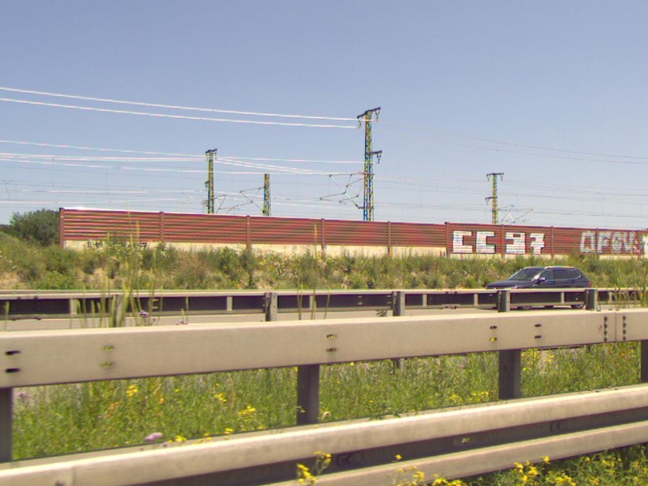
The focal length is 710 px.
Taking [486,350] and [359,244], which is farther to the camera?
[359,244]

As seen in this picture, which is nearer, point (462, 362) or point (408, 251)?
point (462, 362)

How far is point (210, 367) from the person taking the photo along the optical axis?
2904 millimetres

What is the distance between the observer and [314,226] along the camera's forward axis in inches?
1660

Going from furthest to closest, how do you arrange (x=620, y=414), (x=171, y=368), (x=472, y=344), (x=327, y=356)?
(x=620, y=414), (x=472, y=344), (x=327, y=356), (x=171, y=368)

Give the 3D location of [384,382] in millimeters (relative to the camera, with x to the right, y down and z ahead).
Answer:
(401, 903, 4739)

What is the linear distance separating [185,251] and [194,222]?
283cm

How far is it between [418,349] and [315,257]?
117ft

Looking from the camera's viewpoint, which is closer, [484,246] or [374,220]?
[374,220]

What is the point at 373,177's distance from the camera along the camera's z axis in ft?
185

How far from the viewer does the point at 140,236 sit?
119 ft

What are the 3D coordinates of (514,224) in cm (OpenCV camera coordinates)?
(1377, -128, 5114)

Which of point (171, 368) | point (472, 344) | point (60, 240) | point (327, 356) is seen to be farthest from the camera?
point (60, 240)

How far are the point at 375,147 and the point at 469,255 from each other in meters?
13.0

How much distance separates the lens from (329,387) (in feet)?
15.7

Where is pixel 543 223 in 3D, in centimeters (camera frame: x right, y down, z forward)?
(1632, -143, 5260)

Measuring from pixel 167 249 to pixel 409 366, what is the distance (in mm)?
30943

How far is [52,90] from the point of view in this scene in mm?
43451

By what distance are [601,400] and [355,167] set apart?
172 feet

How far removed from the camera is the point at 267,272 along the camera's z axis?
36242 millimetres

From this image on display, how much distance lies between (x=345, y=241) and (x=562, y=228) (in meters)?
19.8

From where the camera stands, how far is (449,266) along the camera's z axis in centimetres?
4380

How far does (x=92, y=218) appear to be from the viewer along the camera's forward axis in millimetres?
35035
